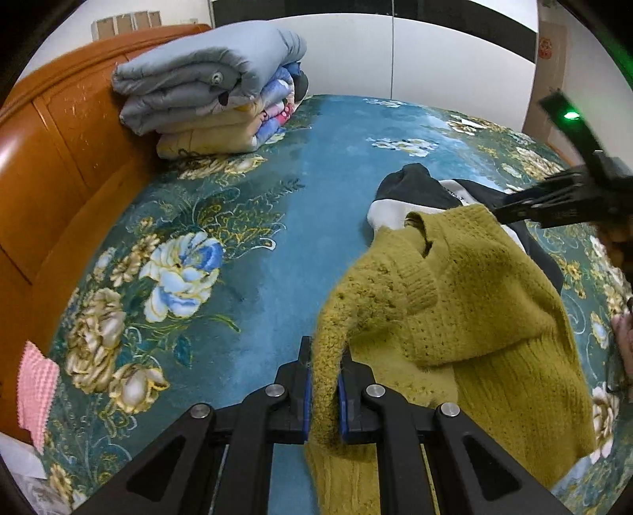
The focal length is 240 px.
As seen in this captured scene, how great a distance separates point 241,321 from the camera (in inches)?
13.24

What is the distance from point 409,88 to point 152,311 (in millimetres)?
1691

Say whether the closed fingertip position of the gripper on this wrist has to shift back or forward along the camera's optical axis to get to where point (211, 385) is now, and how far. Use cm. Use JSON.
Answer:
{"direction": "forward", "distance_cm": 14.9}

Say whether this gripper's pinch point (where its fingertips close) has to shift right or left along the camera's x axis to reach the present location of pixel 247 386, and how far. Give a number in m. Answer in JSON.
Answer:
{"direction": "left", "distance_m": 0.092}

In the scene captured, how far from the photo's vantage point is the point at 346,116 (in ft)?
2.692

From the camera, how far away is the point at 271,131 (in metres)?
0.707

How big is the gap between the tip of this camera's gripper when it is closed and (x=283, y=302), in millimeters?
227

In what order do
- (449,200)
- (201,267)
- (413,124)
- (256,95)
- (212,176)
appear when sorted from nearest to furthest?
(449,200) < (201,267) < (256,95) < (212,176) < (413,124)

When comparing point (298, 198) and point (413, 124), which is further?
point (413, 124)

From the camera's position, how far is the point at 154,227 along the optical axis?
477 mm

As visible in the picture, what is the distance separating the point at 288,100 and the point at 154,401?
105.3 centimetres

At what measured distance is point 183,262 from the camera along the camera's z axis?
1.355 feet

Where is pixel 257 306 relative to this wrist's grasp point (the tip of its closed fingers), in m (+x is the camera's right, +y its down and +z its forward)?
(-0.092, 0.007, 0.219)

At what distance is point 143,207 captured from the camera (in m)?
0.535

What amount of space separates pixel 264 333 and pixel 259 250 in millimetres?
157

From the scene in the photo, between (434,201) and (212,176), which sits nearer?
(434,201)

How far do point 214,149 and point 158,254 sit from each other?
16.21 inches

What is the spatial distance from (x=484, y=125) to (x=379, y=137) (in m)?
0.752

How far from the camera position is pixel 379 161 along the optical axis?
1.892 ft

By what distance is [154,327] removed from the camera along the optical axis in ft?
1.093

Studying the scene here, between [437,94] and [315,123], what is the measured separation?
1.009 metres

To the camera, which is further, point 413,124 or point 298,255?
point 413,124

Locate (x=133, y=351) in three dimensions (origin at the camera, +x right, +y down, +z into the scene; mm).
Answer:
(-312, 123, 304)

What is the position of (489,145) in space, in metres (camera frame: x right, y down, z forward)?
(0.667, -0.523, 0.678)

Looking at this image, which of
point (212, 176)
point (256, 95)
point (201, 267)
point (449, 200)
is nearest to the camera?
point (449, 200)

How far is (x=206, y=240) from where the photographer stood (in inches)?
17.40

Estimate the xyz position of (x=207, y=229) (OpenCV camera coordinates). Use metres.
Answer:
(-0.236, -0.102, 0.461)
